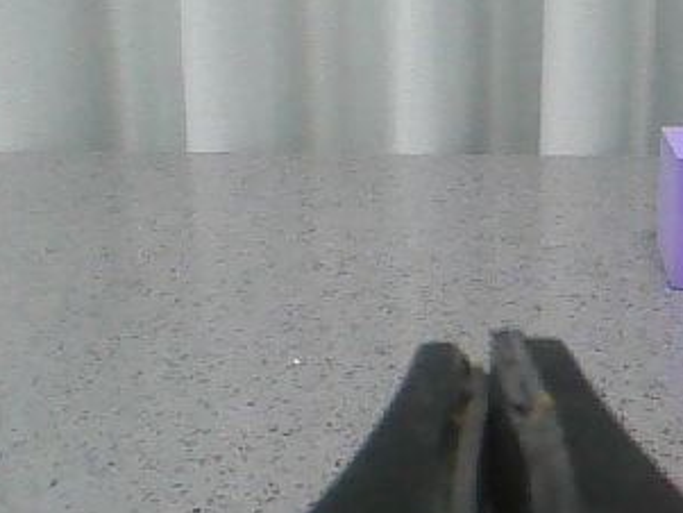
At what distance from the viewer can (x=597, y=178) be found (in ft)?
2.145

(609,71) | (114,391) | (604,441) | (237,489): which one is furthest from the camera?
(609,71)

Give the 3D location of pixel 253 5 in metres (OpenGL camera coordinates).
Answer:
(-0.057, 0.162, -0.721)

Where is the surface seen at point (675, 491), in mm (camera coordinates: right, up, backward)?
(26, -18, -85)

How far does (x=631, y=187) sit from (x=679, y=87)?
11.8cm

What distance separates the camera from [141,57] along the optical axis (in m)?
0.765

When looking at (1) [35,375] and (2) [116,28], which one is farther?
(2) [116,28]

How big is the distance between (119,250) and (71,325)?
9.4 centimetres

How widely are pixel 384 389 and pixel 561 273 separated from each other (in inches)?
5.43

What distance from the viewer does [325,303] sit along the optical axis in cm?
48.0

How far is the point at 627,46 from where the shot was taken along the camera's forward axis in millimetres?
698

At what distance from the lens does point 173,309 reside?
0.483m

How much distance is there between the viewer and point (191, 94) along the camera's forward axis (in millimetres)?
732

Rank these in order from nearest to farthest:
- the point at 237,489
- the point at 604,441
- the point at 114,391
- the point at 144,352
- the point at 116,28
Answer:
the point at 604,441, the point at 237,489, the point at 114,391, the point at 144,352, the point at 116,28

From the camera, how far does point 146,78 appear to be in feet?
2.520

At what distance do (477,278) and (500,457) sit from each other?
39.3 centimetres

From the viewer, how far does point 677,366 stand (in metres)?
0.405

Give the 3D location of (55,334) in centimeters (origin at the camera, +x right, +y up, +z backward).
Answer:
(-11.1, -3.0, -46.3)

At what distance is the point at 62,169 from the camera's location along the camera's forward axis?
715mm

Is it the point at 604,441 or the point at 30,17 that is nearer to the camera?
the point at 604,441

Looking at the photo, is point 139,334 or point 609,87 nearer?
point 139,334

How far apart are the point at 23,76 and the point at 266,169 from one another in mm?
182

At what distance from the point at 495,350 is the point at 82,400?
1.010 ft
